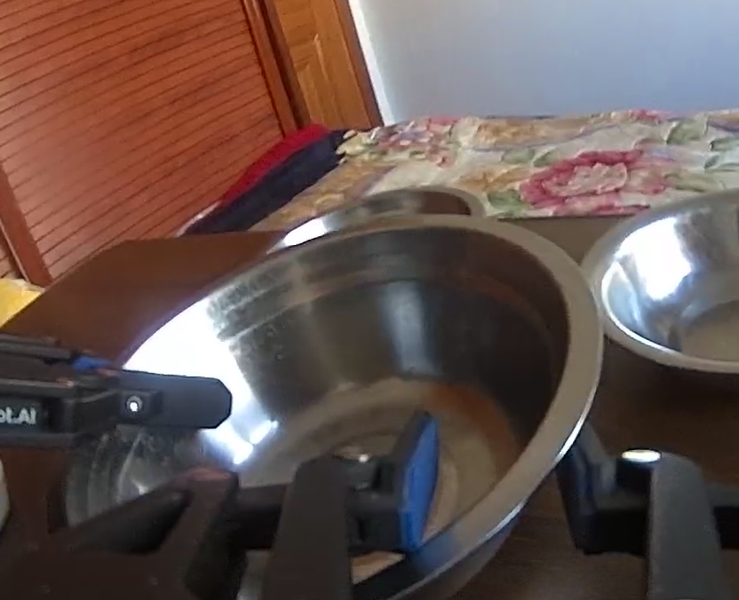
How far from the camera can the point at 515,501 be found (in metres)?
0.101

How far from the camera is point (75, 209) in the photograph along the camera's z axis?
1091 mm

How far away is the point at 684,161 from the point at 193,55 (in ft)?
3.165

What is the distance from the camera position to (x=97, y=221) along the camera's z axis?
1.127m

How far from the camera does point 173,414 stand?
0.182 meters

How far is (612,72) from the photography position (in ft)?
6.218

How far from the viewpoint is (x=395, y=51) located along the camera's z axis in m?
2.341

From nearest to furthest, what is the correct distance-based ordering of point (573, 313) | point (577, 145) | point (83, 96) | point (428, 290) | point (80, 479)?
point (573, 313), point (80, 479), point (428, 290), point (83, 96), point (577, 145)

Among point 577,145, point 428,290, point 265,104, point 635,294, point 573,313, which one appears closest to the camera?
point 573,313

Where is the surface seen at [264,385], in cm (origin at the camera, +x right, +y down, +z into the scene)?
(-3.4, 2.7, 21.0)

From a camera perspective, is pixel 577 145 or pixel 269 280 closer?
pixel 269 280

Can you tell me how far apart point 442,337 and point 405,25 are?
2292 millimetres

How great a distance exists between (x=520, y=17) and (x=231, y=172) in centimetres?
119.1

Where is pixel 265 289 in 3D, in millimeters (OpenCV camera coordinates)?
(-34, -3, 214)

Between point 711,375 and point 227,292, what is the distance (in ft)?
0.511

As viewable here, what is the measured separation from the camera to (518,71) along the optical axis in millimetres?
2098

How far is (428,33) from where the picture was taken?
2218 mm

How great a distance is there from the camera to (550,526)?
0.590 ft

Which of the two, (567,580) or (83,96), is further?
(83,96)

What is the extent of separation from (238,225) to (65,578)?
3.943ft

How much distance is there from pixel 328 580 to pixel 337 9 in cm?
245.7

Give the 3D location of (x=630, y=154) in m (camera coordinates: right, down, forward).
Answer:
(0.458, -0.260, 1.091)
